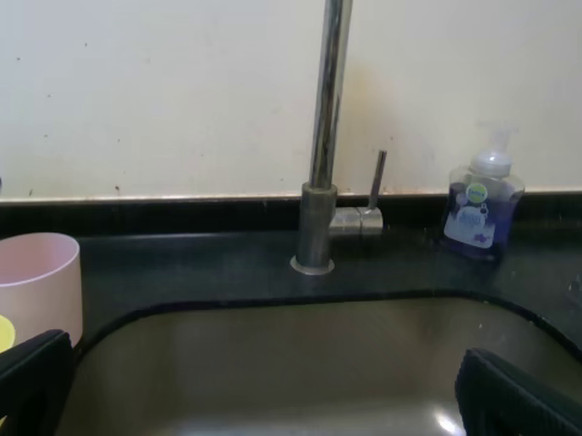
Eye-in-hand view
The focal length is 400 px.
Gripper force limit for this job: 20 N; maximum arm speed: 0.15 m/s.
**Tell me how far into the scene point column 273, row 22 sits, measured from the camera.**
Approximately 43.2 centimetres.

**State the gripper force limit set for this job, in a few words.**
20 N

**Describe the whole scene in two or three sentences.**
A metal faucet stands on a dark counter behind a sink, in front of a pale, speckled wall. A pump bottle of purple liquid sits to the right, and a pale pink container is at the left edge. Two dark gripper fingers show at the lower corners.

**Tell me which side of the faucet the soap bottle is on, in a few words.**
To the right of the faucet.

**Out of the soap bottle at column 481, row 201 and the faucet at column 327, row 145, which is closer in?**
The faucet.

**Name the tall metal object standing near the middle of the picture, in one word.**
Faucet

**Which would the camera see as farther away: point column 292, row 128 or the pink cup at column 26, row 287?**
Point column 292, row 128.

